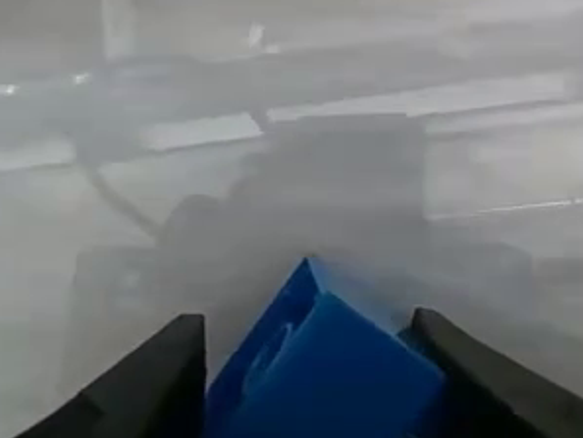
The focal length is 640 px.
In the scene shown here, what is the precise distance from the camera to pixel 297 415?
8.2 centimetres

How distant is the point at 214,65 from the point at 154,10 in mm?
16

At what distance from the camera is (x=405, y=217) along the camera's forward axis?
0.117 metres

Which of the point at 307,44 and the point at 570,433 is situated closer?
the point at 570,433

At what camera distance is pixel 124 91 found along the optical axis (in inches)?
4.70

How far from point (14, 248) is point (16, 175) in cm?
1.4

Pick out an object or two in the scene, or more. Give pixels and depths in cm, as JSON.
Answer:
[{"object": "small blue cube", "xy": [320, 401], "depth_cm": 8.2}]

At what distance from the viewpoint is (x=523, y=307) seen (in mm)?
116

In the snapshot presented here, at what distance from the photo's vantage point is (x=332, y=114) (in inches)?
4.59

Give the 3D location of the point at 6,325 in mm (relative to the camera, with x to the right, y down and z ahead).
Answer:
(-58, 21, 124)

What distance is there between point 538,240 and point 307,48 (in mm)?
54

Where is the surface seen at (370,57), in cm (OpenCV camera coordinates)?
(1.4, -2.9, 11.5)

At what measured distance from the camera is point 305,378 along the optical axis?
82mm

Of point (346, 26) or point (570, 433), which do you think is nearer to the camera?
point (570, 433)

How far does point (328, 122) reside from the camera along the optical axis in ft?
0.383

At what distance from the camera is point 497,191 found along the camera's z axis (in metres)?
0.115
